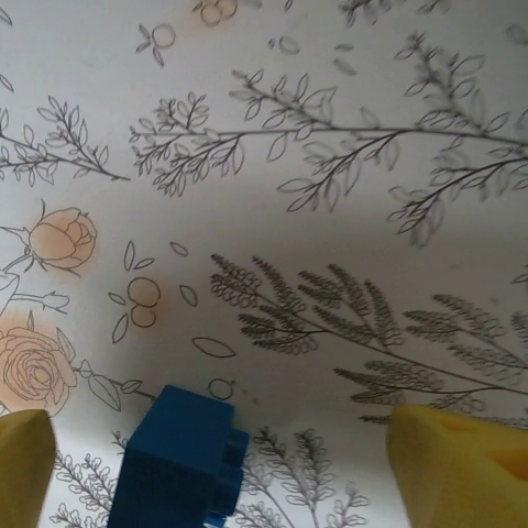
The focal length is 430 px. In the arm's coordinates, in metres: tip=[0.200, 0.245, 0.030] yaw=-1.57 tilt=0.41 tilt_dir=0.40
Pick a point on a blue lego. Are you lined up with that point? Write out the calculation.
Blue lego: pixel (178, 463)
Spot straight below the gripper: (224, 421)
Error right in the image ≈ -0.007 m
Error up in the image ≈ -0.004 m
Image right, in the arm's axes = (cos(yaw), sin(yaw)) = (cos(-1.57), sin(-1.57)) = (0.001, -1.000)
Image up, in the arm's axes = (-sin(yaw), cos(yaw)) = (1.000, 0.001)
Move = error right × image right + error up × image up = -0.007 × (0.001, -1.000) + (-0.004) × (1.000, 0.001) = (-0.004, 0.007) m
Goal = tip + move = (0.200, 0.245) + (-0.004, 0.007) = (0.196, 0.252) m
Distance to move = √((-0.004)² + 0.007²) = 0.008 m
Lined up (within 0.02 m)? 0.008 < 0.02, so yes
